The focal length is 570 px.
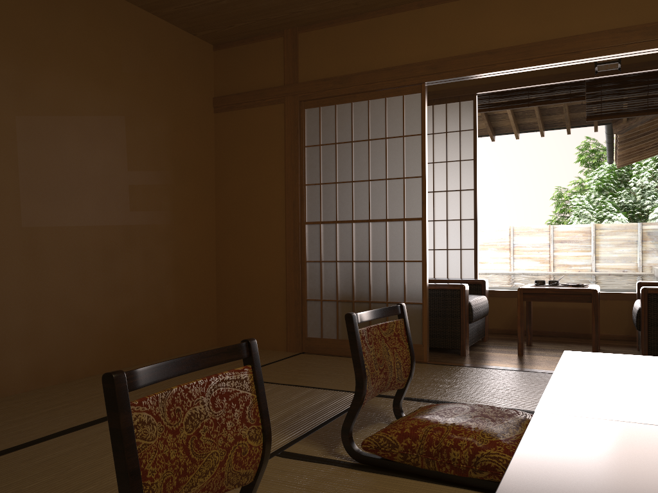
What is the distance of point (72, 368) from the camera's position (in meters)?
3.49

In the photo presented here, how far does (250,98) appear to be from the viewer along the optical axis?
455 centimetres

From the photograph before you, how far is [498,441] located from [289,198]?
114 inches

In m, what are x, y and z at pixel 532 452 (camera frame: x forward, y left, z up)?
(1.16, -0.41, -0.40)

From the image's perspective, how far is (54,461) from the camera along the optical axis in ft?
6.95

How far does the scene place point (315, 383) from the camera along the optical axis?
3.34 metres

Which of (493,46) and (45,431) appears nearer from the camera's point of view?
(45,431)

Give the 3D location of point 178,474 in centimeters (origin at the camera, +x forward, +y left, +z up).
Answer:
(119, 31, -45)

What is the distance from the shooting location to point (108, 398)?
1.07 meters

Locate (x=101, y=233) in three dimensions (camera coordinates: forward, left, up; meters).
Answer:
(3.68, 1.47, 0.16)

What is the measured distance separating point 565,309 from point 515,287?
1.69 metres

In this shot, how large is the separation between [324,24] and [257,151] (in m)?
1.08

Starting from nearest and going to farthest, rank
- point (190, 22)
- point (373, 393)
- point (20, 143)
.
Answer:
point (373, 393), point (20, 143), point (190, 22)

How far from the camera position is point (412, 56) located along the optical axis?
3.96 metres

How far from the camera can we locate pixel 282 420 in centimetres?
262

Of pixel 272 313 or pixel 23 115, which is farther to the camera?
pixel 272 313

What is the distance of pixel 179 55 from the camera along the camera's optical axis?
4.36m

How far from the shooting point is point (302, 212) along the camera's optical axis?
4.38 m

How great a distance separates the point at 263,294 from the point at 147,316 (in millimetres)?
921

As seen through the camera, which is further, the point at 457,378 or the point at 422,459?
the point at 457,378

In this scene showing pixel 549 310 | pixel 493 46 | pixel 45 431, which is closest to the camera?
pixel 45 431

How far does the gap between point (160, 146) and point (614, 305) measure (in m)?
3.97

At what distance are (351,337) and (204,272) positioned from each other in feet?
9.05
